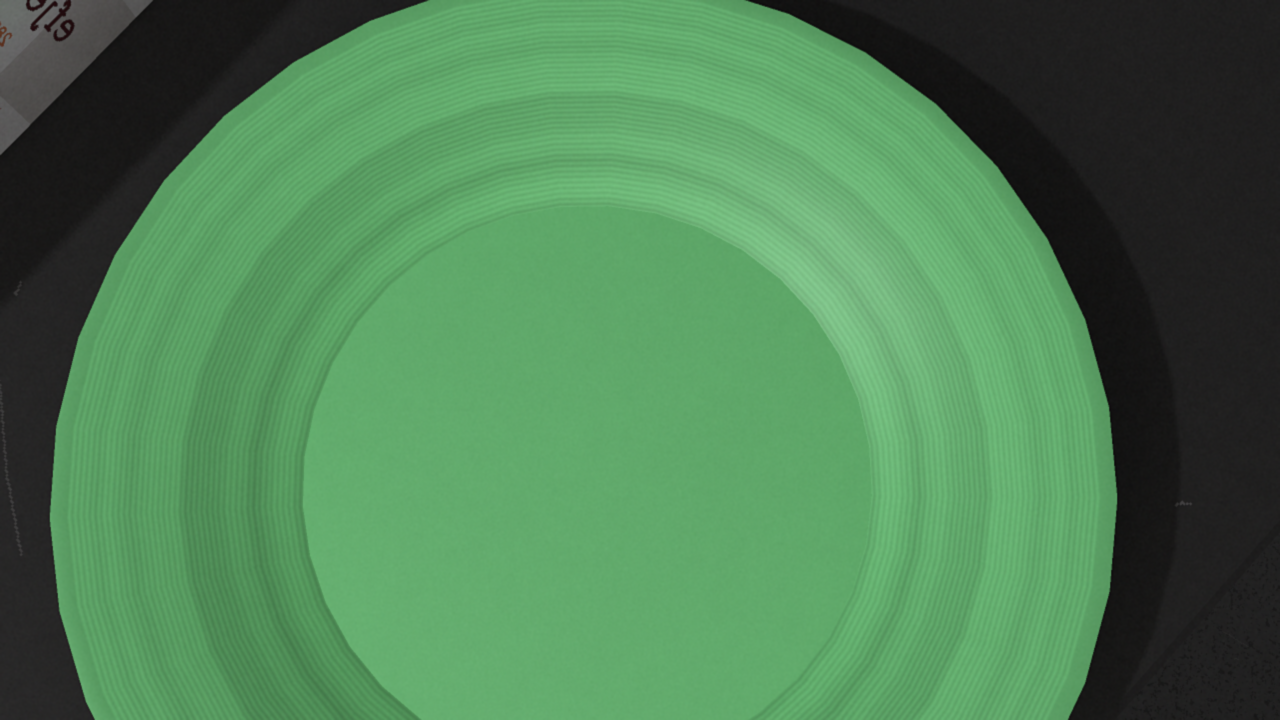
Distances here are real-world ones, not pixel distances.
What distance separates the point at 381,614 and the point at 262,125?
96 millimetres

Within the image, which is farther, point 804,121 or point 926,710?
point 804,121

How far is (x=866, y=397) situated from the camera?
285 millimetres

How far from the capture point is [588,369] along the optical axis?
0.940 ft

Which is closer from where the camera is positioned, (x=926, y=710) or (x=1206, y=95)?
(x=926, y=710)

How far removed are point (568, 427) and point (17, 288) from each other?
11.5cm

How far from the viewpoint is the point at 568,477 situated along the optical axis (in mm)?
282

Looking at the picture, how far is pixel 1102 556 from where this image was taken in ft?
0.858

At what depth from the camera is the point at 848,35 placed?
307 mm

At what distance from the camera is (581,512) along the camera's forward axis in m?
0.280

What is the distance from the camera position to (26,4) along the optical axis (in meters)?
0.275

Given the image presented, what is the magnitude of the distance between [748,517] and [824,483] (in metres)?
0.016

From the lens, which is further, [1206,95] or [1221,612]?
[1221,612]

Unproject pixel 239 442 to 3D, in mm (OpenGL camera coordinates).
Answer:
(-76, -16, -278)

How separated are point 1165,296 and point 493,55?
143 mm

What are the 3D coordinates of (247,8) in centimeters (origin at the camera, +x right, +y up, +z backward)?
(-8.3, 7.4, -30.8)

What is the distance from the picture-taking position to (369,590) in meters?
0.277
